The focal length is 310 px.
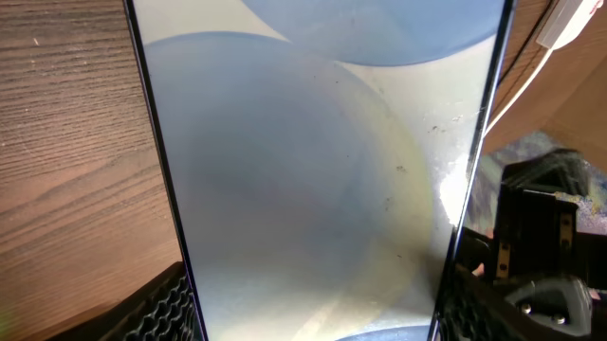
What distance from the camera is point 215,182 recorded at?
0.252 ft

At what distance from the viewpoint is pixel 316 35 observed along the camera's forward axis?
6.1 centimetres

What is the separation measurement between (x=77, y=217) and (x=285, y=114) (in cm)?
22.6

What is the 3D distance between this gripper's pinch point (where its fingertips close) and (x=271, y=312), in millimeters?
14

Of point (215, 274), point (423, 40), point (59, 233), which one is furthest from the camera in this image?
point (59, 233)

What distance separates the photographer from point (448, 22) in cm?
5.9

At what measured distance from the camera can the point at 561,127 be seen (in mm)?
757

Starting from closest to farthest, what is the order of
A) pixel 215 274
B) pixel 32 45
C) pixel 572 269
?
1. pixel 215 274
2. pixel 32 45
3. pixel 572 269

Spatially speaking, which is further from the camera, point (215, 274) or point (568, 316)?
point (568, 316)

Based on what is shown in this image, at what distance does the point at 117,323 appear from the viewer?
0.222 feet

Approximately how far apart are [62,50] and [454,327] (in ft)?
0.648

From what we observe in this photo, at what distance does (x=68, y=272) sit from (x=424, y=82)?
0.310 meters

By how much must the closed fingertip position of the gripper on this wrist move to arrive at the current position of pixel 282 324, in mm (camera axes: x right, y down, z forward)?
(-6, 15, 3)

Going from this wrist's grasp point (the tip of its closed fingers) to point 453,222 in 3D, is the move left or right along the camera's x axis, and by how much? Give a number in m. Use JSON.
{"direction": "right", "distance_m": 0.039}

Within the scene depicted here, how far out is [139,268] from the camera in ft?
0.996

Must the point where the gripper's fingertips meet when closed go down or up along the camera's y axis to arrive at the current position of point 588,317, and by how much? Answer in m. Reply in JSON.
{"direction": "down", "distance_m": 0.072}

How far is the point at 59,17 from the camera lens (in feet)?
0.453

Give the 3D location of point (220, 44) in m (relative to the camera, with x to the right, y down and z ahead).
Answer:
(-0.017, -0.026, 0.063)

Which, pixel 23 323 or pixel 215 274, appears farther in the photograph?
pixel 23 323

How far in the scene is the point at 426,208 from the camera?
7.6 centimetres

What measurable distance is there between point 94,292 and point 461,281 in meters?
0.335

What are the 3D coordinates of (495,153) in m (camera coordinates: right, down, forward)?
(0.542, -0.049, 0.866)

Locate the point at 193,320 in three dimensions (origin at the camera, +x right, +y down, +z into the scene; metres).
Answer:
(-0.035, 0.047, 0.097)

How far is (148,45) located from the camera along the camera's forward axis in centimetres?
6.3

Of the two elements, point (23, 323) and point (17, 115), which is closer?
point (17, 115)

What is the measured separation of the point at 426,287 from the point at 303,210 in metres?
0.043

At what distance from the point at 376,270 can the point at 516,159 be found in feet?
3.206
